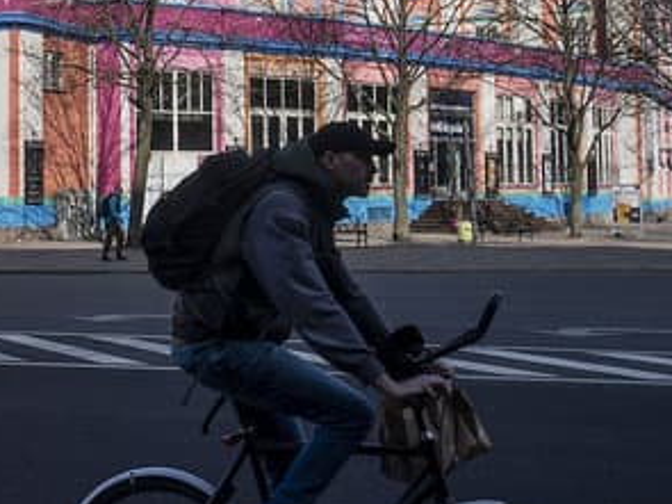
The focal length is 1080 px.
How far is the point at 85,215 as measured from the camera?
119ft

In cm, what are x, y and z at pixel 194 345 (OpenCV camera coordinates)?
(-49, 32, 377)

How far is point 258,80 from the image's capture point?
39649mm

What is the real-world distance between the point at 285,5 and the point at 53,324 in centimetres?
3294

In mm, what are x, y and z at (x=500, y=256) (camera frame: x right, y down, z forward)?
(3916, 52, 27489)

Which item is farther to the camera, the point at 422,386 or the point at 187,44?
the point at 187,44

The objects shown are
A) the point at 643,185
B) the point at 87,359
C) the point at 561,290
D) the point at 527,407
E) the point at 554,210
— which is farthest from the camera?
the point at 643,185

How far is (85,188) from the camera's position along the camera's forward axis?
37294mm

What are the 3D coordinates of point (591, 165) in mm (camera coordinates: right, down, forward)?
(11925, -4235, 53644)

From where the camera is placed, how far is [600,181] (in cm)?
5530

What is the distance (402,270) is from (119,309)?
8.84 m

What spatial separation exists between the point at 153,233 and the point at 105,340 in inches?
352

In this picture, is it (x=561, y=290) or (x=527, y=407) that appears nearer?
(x=527, y=407)

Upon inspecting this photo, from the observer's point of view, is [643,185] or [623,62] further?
[643,185]

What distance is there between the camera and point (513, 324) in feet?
47.5

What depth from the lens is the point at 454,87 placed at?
44.2 meters

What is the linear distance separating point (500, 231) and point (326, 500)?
33.7 meters

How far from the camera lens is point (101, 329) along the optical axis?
13357 millimetres

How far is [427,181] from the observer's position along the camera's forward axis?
43412mm

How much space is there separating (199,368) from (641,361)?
8.51m

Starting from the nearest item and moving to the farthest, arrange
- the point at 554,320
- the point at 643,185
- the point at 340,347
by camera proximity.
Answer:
the point at 340,347, the point at 554,320, the point at 643,185

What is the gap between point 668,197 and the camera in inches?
2525

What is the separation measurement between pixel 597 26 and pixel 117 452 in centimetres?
3238
